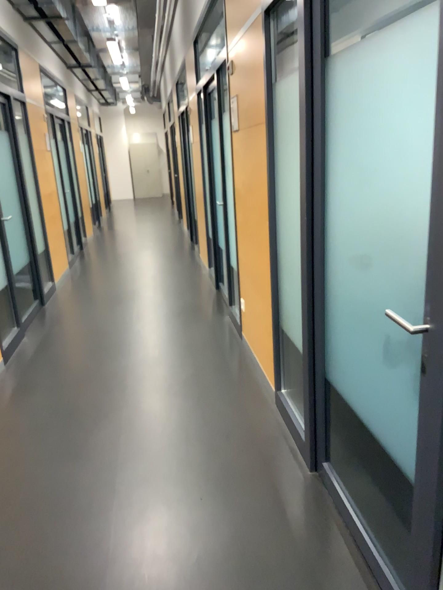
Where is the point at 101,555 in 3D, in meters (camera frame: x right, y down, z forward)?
(-0.45, 1.00, 1.86)

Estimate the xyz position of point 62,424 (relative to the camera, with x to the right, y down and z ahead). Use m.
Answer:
(-0.89, 0.76, 2.78)

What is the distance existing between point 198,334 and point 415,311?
2.86 meters

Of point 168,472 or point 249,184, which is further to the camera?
point 249,184

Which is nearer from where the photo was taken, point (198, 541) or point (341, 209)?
point (341, 209)

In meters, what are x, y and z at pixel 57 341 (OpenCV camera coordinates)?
(-1.33, 0.43, 4.03)

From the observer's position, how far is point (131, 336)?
13.2ft

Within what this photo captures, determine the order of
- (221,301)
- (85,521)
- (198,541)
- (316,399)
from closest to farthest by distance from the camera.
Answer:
(198,541) < (85,521) < (316,399) < (221,301)

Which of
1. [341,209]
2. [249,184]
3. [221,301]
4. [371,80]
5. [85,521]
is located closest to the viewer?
[371,80]

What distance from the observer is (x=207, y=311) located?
180 inches

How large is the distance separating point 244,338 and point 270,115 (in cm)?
160

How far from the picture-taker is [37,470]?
2387 mm

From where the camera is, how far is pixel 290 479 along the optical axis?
2213 millimetres

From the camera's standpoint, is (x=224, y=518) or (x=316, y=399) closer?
(x=224, y=518)

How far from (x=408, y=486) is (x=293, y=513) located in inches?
18.7

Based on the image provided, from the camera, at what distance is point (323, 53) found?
5.87 feet

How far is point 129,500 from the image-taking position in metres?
2.13

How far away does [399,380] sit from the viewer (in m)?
1.40

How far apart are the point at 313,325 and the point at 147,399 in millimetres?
1319

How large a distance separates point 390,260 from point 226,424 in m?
1.61

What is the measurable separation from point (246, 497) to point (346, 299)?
3.21 feet

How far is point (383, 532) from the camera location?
5.98 ft

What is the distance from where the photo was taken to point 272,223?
9.12ft
